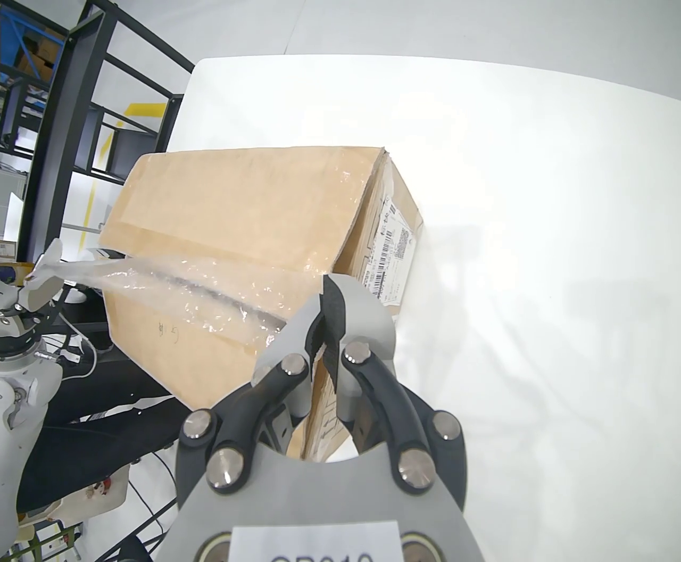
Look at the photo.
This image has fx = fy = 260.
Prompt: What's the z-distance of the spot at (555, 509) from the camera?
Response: 227 mm.

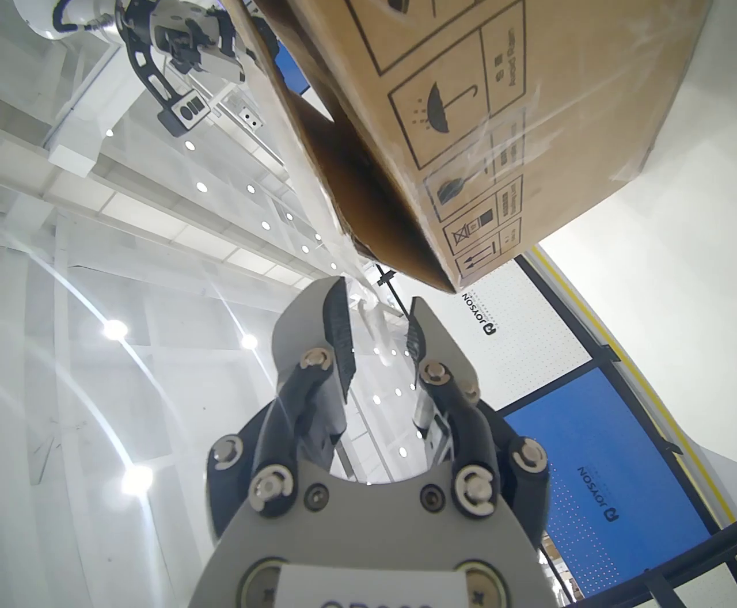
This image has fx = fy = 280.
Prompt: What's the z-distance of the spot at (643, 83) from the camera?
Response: 114 mm.

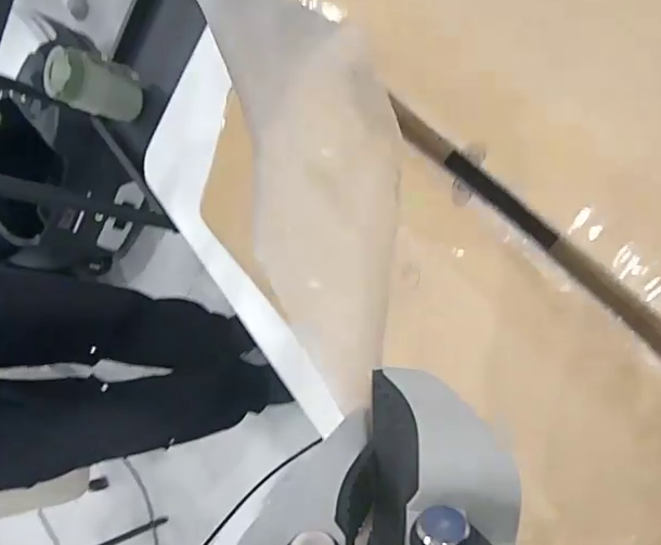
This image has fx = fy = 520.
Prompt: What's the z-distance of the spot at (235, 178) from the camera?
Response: 332 mm.

